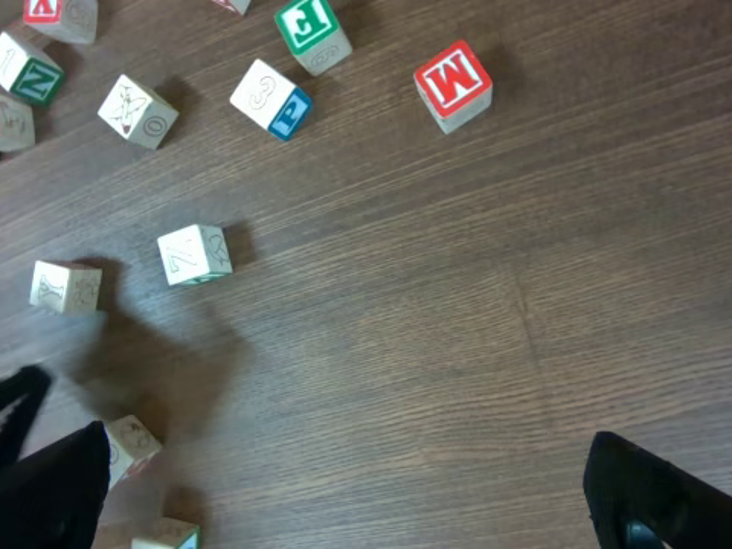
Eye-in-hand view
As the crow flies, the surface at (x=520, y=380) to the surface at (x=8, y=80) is 38 cm.
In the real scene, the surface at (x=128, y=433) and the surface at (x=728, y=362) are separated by 34 cm, point to point.
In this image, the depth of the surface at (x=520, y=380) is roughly 28 cm.
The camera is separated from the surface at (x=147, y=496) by 33 cm.
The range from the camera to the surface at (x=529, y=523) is 28 cm.
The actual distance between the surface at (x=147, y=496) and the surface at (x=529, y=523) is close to 25 cm.
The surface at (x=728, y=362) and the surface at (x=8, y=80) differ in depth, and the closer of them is the surface at (x=728, y=362).
